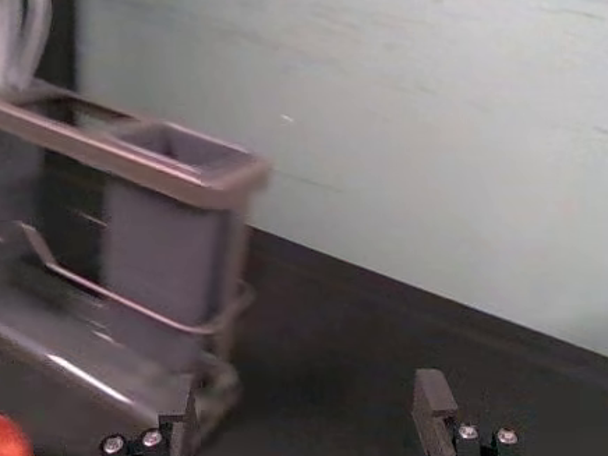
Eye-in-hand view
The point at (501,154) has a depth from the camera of 75 centimeters.
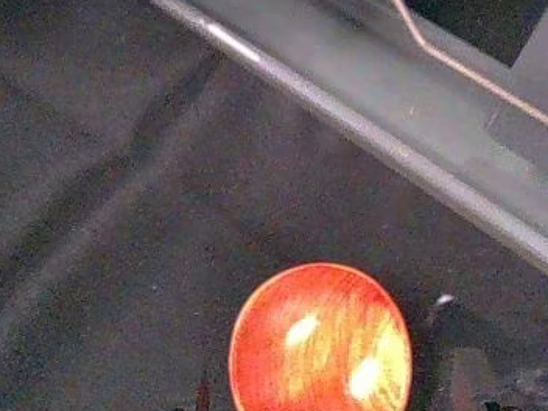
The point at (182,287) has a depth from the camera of 24 centimeters.
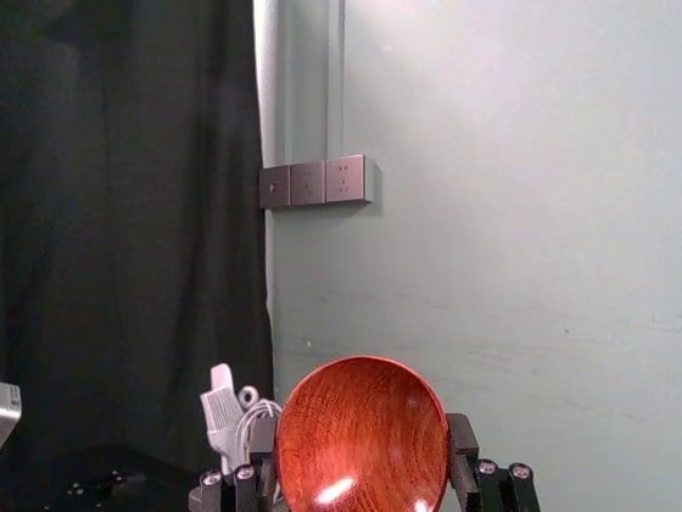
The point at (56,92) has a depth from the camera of 80 centimeters.
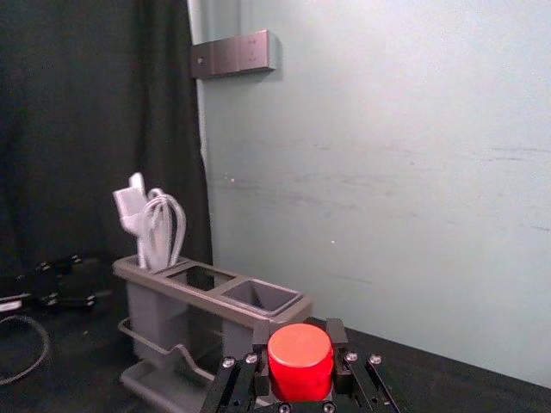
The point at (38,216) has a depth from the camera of 80 centimeters.
